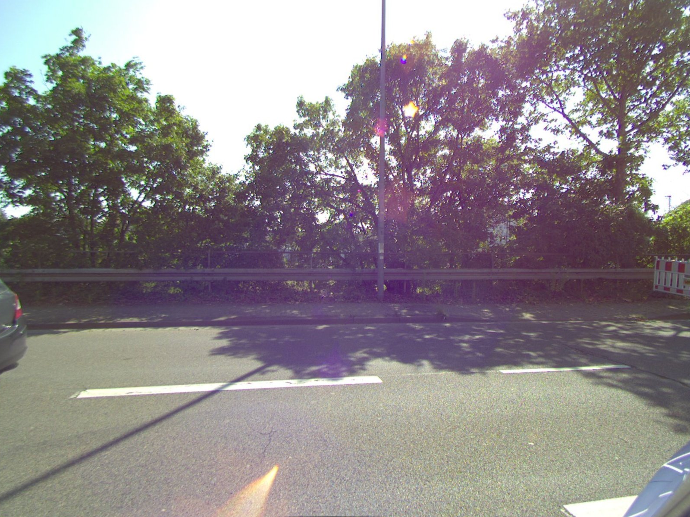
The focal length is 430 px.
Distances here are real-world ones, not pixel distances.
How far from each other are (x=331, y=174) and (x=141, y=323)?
7469mm

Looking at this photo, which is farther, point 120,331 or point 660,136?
point 660,136

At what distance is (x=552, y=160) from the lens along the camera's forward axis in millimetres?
14544

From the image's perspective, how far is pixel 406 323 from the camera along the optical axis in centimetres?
892

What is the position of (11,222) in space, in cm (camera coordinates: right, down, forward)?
(-866, -90, 1087)

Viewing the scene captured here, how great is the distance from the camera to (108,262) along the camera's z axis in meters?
11.1

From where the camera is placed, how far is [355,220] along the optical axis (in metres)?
14.8

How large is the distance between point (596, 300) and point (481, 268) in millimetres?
3086

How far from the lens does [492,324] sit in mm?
8974

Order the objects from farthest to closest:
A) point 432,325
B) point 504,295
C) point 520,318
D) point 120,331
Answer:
point 504,295 > point 520,318 > point 432,325 > point 120,331

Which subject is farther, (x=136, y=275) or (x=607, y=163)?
(x=607, y=163)

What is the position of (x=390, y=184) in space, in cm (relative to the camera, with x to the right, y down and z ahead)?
(144, -229, 1378)

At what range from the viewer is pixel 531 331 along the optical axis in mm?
8315

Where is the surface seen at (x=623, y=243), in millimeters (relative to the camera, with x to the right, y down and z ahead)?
(8232, -440, 12903)

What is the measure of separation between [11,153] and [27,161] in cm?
37

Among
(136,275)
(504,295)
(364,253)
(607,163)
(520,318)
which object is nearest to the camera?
(520,318)

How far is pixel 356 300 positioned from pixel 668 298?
8.70 metres

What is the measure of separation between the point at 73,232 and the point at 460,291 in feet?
35.7

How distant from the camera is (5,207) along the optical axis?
10.3 metres

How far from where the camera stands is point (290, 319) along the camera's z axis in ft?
28.8

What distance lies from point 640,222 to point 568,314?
561cm

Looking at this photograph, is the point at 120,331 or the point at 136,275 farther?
the point at 136,275

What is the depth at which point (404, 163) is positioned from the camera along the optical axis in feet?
42.1
